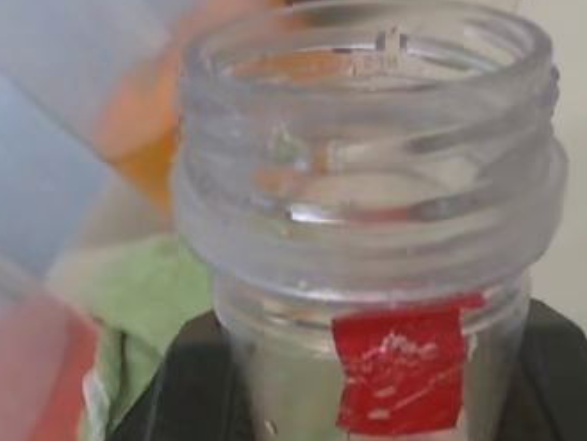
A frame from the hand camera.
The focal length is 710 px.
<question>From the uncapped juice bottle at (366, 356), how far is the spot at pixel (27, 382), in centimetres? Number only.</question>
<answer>32.4</answer>
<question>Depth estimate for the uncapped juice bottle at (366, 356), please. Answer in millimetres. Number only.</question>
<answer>63</answer>
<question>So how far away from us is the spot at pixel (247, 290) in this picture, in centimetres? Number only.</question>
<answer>6.6</answer>
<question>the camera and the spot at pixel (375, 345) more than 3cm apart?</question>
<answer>Yes</answer>
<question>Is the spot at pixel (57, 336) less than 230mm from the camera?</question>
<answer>No</answer>
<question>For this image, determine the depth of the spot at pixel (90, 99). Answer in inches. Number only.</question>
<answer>15.8</answer>
